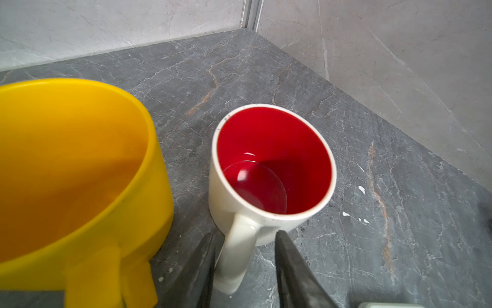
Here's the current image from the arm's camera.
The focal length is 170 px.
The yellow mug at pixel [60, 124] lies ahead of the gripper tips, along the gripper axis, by 27 millimetres.
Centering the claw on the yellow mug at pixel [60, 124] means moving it 98 millimetres to the left and 56 millimetres up.
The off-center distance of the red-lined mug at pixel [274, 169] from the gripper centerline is 31 millimetres to the right.
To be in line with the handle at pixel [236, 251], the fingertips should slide 4 millimetres to the left.
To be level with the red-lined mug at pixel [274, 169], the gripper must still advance 87 millimetres.
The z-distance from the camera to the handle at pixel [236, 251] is 89 millimetres.
